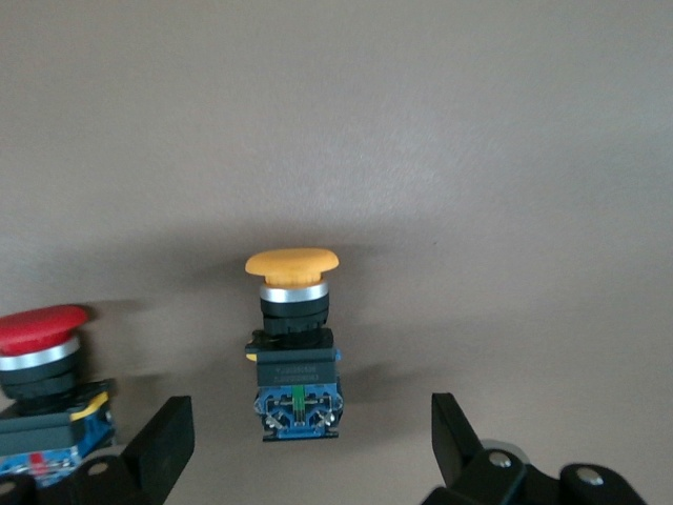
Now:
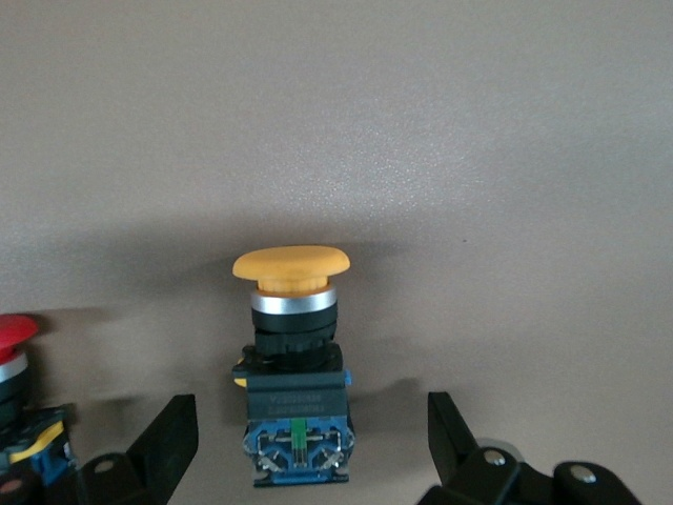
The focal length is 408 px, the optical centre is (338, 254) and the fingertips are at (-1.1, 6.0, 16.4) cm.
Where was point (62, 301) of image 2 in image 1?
[104, 294]
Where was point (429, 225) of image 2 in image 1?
[405, 231]
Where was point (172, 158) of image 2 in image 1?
[193, 177]
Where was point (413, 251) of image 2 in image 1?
[392, 253]
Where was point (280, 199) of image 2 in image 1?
[282, 210]
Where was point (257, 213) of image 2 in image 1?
[263, 221]
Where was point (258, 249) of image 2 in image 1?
[264, 251]
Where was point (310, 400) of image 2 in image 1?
[307, 371]
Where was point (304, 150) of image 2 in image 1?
[302, 170]
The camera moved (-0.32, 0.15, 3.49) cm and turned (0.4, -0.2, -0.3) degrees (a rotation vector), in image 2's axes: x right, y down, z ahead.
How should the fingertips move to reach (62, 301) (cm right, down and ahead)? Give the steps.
In image 1: (104, 294)
Lens distortion: small
With the camera's turn undone = (104, 294) rotated by (-0.4, 0.2, 0.3) degrees = (106, 296)
Parallax in x = 106 − 62 = 44 px
Pixels from centre = 106 − 338 = -232 px
Depth = (focal length × move right − pixels from centre × move ahead) ÷ parallax = (408 × (-0.32) − (-232) × 3.49) ÷ 44 = (-130.56 − (-809.68)) ÷ 44 = 679.12 ÷ 44 = 15.4 cm
Right of the camera ≈ -10.6 cm
Down from the camera ≈ 1.8 cm
Offset = (right, down, depth) − fingertips = (-10.6, 1.8, 15.4) − (-1.1, 6.0, 16.4) = (-9.5, -4.2, -1.0) cm
Between the fingers? no
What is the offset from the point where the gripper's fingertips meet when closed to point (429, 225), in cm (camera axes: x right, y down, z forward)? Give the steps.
In image 1: (405, 231)
Lens distortion: small
With the camera's turn undone = (405, 231) rotated by (-0.4, 0.2, 0.3) degrees = (407, 234)
Parallax in x = 407 − 429 = -22 px
Pixels from centre = 407 − 338 = 69 px
Depth = (focal length × move right − pixels from centre × move ahead) ÷ parallax = (408 × (-0.32) − 69 × 3.49) ÷ (-22) = (-130.56 − 240.81) ÷ (-22) = -371.37 ÷ (-22) = 16.9 cm
Right of the camera = (x − centre x) × depth ÷ focal length = (429 − 338) × 16.9 ÷ 408 = 3.8 cm
Down from the camera = (y − centre y) × depth ÷ focal length = (225 − 254) × 16.9 ÷ 408 = -1.2 cm
Offset = (right, down, depth) − fingertips = (3.8, -1.2, 16.9) − (-1.1, 6.0, 16.4) = (4.9, -7.2, 0.5) cm
Between the fingers? no
